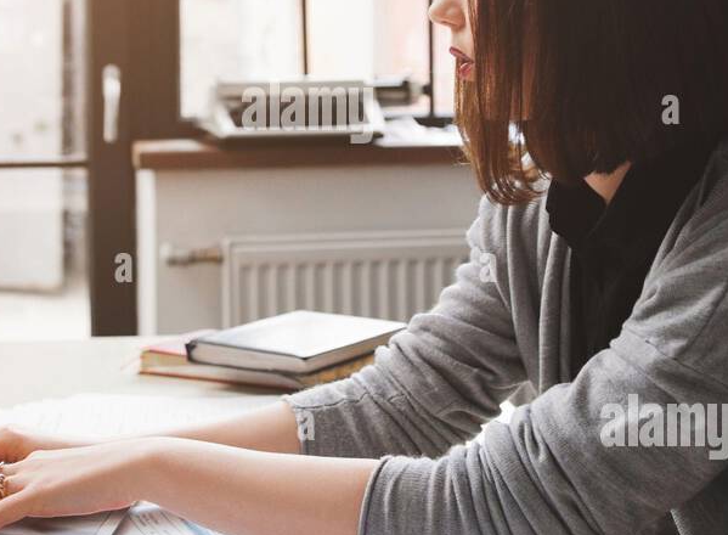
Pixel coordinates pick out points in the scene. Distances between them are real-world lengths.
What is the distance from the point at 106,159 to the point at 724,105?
1950 mm

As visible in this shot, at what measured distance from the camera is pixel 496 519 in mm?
836

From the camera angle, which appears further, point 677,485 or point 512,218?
point 512,218

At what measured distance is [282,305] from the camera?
2.53 m

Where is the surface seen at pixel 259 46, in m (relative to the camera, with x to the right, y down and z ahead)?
(-0.24, -0.51, 2.75)

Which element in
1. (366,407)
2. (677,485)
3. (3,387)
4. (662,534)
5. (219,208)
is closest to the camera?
(677,485)

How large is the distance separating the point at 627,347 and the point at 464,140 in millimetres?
392

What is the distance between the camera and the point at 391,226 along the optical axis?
262 centimetres

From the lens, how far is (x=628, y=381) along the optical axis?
0.83 meters

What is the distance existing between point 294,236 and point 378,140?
28cm

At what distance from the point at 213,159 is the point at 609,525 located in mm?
1749

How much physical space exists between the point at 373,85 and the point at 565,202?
157 cm

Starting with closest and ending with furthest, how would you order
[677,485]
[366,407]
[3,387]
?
[677,485] < [366,407] < [3,387]

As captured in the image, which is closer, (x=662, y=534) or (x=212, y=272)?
(x=662, y=534)

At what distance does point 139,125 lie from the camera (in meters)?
2.67

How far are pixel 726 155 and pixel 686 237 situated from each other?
0.08m

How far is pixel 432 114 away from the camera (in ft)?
9.23

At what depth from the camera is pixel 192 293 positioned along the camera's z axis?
8.33ft

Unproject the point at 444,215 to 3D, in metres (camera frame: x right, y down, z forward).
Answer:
(0.17, -0.11, 2.65)

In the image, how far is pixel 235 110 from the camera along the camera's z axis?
246 centimetres

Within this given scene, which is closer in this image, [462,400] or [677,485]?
[677,485]

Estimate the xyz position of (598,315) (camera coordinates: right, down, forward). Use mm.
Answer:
(202, 41, 1062)

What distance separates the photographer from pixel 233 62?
2.74m
